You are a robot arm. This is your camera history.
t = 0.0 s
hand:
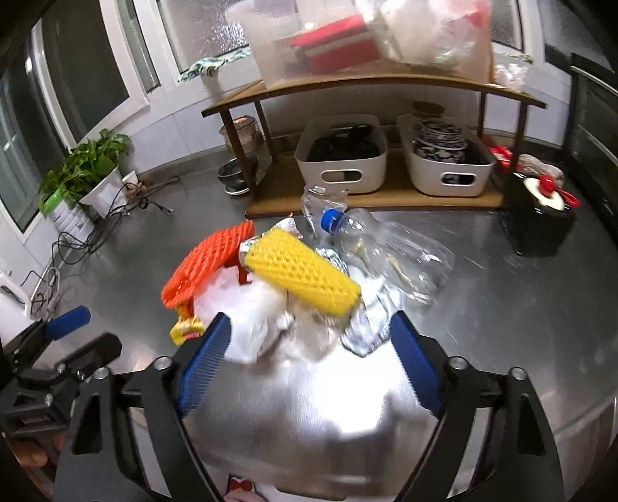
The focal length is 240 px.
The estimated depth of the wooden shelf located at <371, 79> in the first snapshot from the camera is 199 millimeters.
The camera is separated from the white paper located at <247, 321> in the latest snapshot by 190 millimeters.
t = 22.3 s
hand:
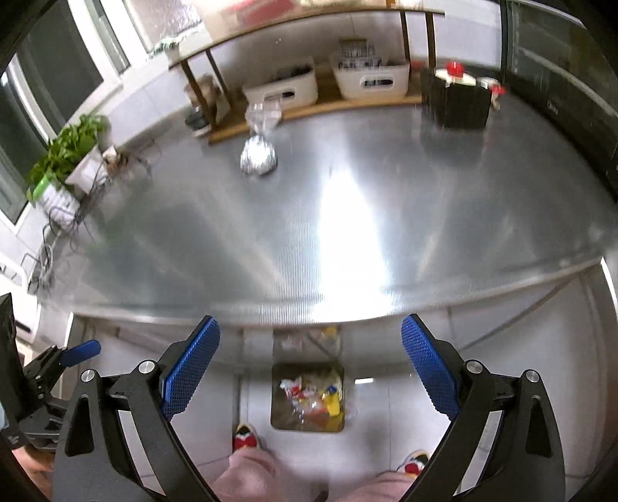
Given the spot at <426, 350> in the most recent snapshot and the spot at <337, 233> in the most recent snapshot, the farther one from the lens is the spot at <337, 233> in the most recent snapshot.
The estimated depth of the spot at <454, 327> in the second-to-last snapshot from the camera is 204 millimeters.
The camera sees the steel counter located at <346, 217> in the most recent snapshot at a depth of 234 millimeters.
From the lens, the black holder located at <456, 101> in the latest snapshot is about 241 millimeters away.
